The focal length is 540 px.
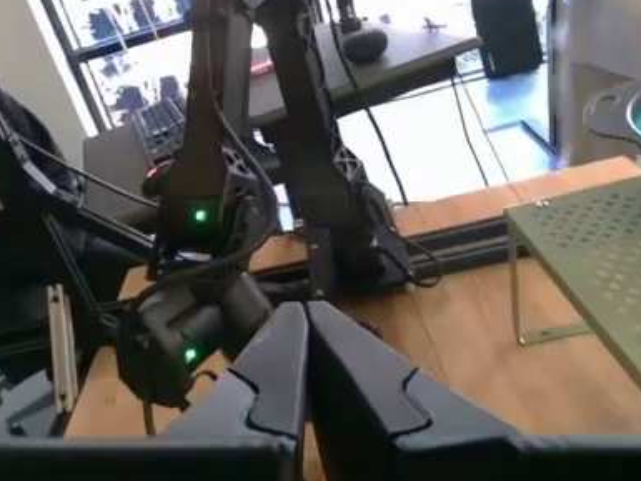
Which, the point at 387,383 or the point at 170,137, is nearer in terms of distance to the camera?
the point at 387,383

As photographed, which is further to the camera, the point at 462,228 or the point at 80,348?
the point at 462,228

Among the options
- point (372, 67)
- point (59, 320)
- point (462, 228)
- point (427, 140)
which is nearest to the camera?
point (59, 320)

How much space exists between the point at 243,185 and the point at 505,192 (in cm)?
51.3

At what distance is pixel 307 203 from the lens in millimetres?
628

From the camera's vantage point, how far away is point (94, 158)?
3.889 feet

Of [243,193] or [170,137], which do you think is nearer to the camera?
[243,193]

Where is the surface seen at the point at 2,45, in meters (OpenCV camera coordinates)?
(-1.869, -1.147, 2.934)

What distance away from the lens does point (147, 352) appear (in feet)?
1.181

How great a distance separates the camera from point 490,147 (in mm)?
2851

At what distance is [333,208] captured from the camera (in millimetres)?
626

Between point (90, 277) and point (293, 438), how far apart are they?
0.681 meters

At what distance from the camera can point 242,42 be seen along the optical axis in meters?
0.422

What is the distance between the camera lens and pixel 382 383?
71 mm

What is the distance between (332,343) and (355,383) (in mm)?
13

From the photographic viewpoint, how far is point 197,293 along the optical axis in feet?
1.285

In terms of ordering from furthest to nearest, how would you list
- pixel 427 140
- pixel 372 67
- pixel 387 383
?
pixel 427 140
pixel 372 67
pixel 387 383

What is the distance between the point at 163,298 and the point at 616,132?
0.337 metres

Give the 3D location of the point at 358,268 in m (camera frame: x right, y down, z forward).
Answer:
(0.045, 0.034, 0.671)

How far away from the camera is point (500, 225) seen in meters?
0.720

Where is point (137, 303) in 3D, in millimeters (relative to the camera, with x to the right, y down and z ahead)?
(-129, 45, 369)

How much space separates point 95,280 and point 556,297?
0.549 meters

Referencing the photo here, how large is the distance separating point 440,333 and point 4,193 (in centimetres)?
50.6
